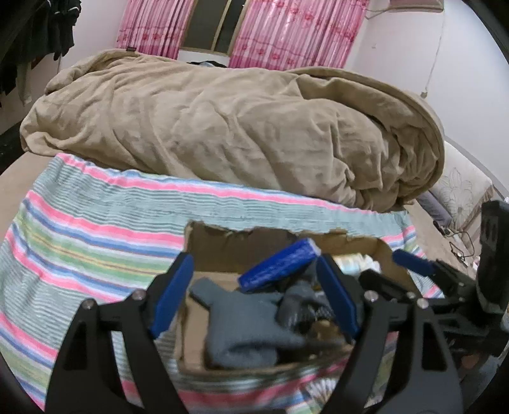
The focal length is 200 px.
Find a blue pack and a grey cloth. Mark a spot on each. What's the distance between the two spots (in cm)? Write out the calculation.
Blue pack: pixel (280, 266), depth ≈ 15.6 cm
Grey cloth: pixel (241, 328), depth ≈ 9.4 cm
Difference across the image ≈ 3.5 cm
Depth difference = 15.6 − 9.4 = 6.2 cm
Total distance = √(difference across the image² + depth difference²) = √(3.5² + 6.2²) = 7.1 cm
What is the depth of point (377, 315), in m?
0.057
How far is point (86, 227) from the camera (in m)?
0.175
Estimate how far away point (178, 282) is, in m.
0.091
